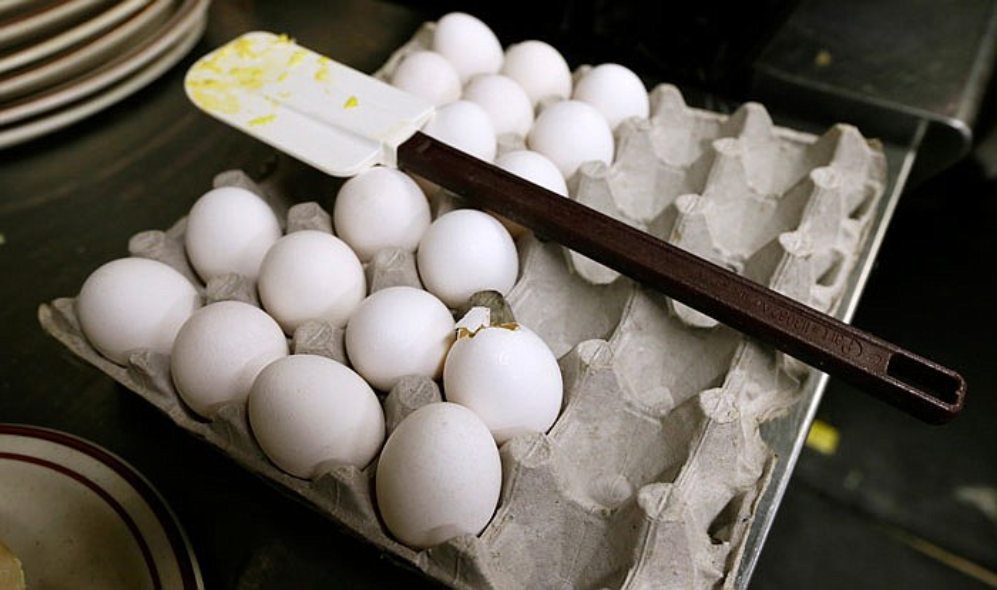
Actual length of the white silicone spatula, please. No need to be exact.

35 cm

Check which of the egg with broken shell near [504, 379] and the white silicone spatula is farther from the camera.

The white silicone spatula

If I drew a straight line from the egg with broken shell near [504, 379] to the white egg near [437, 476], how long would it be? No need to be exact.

5 cm

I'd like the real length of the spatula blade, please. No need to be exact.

11 cm

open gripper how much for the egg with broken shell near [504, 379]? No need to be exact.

5 cm

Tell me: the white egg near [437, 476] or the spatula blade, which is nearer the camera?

The white egg

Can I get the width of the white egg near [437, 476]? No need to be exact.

4 cm

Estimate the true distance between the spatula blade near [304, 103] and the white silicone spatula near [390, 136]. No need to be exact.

5 cm

